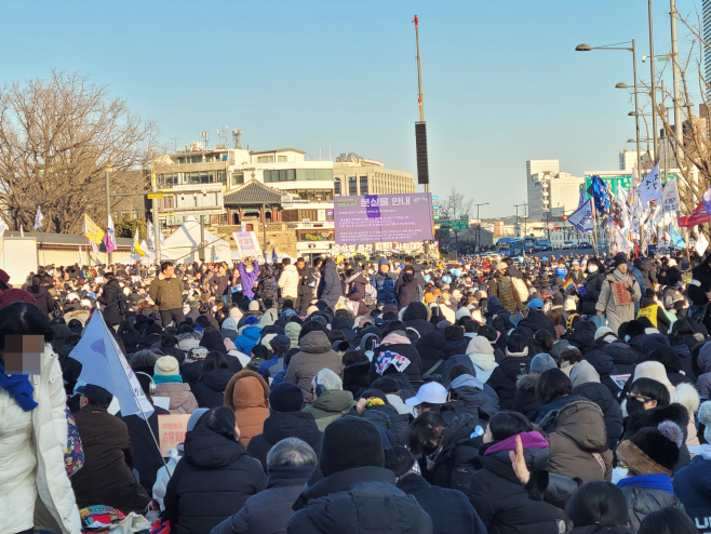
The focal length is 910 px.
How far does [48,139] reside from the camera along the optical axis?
5475 cm

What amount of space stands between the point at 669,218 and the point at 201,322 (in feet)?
66.1

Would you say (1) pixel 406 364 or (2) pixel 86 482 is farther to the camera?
(1) pixel 406 364

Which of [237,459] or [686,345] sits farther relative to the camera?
[686,345]

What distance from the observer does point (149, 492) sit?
23.4 feet

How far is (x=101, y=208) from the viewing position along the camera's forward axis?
5928 cm

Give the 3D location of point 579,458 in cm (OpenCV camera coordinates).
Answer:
(142, 121, 579)

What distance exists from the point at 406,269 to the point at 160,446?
11091mm

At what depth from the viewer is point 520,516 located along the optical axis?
180 inches

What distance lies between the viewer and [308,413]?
6059 millimetres

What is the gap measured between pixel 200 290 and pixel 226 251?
23.6m

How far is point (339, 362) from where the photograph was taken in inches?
367

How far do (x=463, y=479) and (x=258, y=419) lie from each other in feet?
6.35

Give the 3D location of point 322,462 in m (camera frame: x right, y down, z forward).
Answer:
(-0.12, 0.72, 3.39)

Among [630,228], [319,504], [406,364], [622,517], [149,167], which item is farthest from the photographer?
[149,167]

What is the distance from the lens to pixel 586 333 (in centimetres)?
1009

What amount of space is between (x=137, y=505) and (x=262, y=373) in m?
3.82

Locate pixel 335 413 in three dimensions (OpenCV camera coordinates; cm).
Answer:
(-15, 113, 705)

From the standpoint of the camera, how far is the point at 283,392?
19.5 ft

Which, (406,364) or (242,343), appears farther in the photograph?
(242,343)

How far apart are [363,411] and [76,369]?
290 centimetres

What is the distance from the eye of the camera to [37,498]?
14.5 ft

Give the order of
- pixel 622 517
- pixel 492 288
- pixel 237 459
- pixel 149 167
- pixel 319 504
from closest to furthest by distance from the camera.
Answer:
pixel 319 504, pixel 622 517, pixel 237 459, pixel 492 288, pixel 149 167
